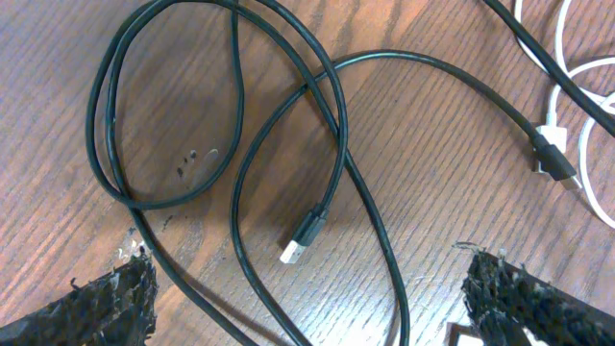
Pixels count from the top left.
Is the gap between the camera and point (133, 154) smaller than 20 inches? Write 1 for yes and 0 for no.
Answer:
1
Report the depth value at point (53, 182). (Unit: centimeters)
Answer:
18 centimeters.
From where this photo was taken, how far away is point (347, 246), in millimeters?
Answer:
170 millimeters.
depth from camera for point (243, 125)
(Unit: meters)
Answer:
0.18 meters.
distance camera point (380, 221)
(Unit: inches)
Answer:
7 inches.
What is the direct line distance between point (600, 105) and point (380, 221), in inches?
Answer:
5 inches.
